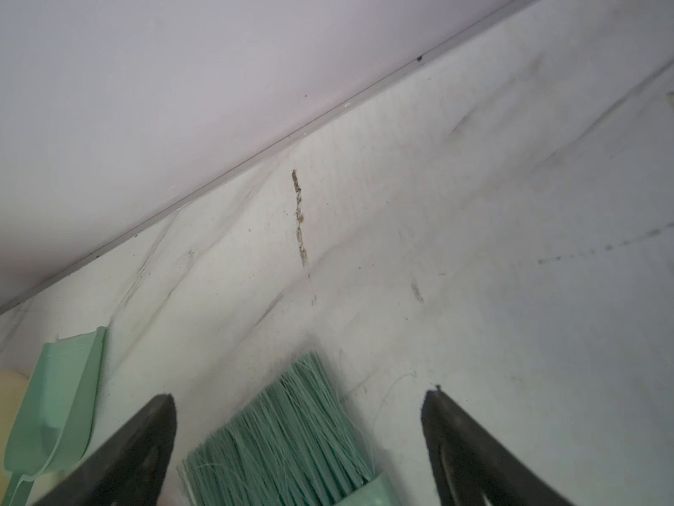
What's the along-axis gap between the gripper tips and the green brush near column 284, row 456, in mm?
roughly 28 mm
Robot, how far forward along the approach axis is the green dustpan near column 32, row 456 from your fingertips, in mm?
roughly 123 mm
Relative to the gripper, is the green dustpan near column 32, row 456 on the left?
yes
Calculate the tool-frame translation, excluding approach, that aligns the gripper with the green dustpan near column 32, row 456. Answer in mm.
left by 288 mm, down by 250 mm
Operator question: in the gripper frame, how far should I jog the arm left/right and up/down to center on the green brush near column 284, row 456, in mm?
left by 4 mm, down by 78 mm
